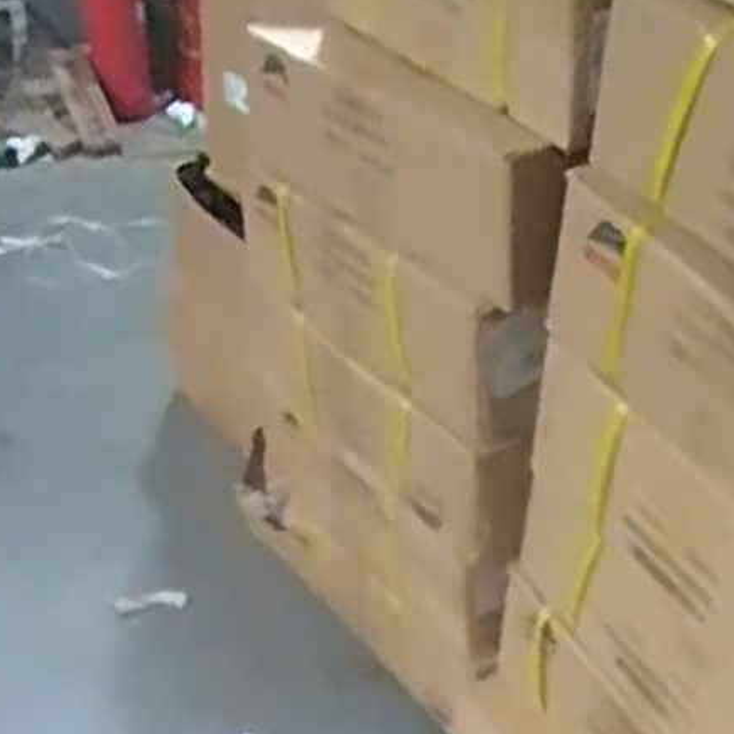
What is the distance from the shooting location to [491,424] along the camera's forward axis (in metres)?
1.31

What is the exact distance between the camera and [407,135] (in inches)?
51.12

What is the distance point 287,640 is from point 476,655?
14.13 inches

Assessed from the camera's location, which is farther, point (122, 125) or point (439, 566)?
point (122, 125)

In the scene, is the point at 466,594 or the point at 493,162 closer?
the point at 493,162

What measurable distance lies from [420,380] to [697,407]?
1.311 feet

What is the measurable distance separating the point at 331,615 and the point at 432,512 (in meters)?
0.36

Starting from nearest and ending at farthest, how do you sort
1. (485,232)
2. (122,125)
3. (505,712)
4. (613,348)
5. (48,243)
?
(613,348) → (485,232) → (505,712) → (48,243) → (122,125)

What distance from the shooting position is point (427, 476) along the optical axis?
55.32 inches

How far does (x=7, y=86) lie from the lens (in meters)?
2.69

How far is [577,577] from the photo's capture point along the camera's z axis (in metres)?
1.25

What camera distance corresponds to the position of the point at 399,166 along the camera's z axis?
132.4 centimetres

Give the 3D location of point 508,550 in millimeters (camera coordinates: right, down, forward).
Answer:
(146, 190, 1359)

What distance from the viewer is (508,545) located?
1358 millimetres

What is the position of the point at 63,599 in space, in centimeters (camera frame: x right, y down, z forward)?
(-41.4, 31.9, 185.1)

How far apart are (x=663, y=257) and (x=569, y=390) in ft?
0.67

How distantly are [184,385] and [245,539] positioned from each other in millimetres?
278

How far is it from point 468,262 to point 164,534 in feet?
2.73

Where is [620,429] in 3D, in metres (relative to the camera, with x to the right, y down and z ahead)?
(0.214, 0.053, 1.108)

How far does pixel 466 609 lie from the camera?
57.04 inches

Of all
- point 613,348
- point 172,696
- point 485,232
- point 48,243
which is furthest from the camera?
point 48,243

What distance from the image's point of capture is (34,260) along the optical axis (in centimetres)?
243.3

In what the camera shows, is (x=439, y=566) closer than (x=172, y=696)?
Yes
